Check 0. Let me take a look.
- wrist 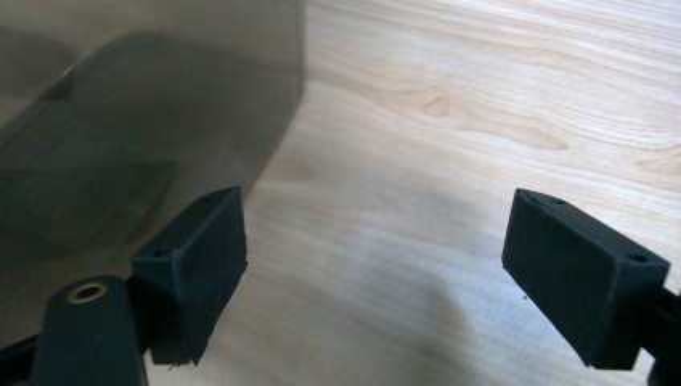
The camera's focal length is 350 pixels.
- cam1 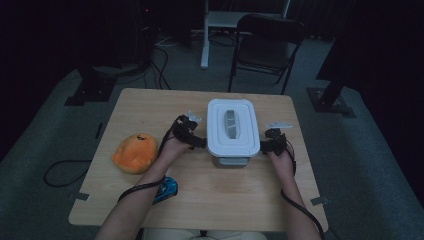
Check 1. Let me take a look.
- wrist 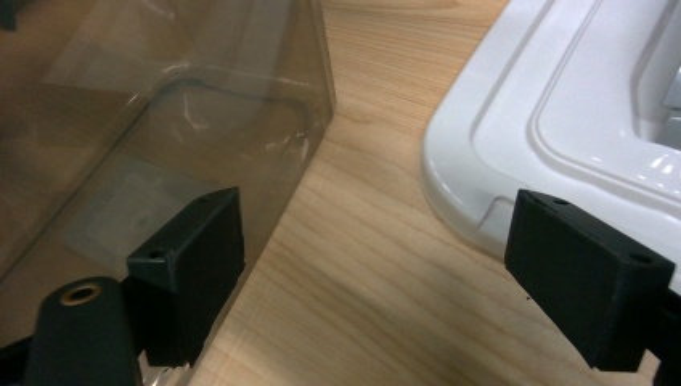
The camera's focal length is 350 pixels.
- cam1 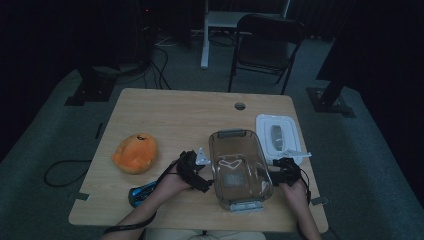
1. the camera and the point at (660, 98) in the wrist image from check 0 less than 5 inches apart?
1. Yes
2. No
2. No
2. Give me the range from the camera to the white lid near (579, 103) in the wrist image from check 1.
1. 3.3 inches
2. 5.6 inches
2. 5.6 inches
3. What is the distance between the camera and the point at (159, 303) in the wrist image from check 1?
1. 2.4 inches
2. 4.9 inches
1. 2.4 inches
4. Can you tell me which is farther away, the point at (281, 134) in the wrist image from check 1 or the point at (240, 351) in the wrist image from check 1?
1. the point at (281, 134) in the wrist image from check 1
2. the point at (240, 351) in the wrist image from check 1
1. the point at (281, 134) in the wrist image from check 1
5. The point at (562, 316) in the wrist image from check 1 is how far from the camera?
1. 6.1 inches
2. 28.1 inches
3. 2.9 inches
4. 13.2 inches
3. 2.9 inches
